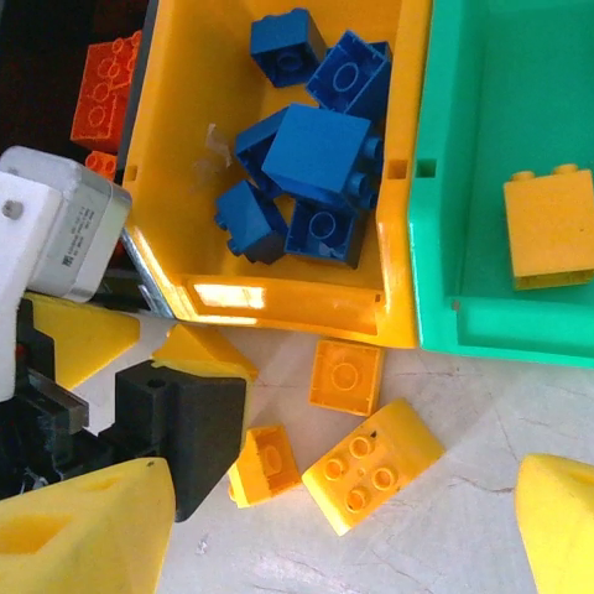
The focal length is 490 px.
What would you say the width of one of the loose legos is? No need to be exact. Answer: Maybe 31mm.
Please compute the straight-line distance between the sorted yellows at (553, 229) and the green bin at (563, 340). No need to be exact. Answer: Around 42mm.
Give the true size of one of the loose legos along its longest axis. No need to be exact. Answer: That's around 60mm.
Now determine: the green bin or the loose legos, which is farther from the camera? Answer: The loose legos lies farther out.
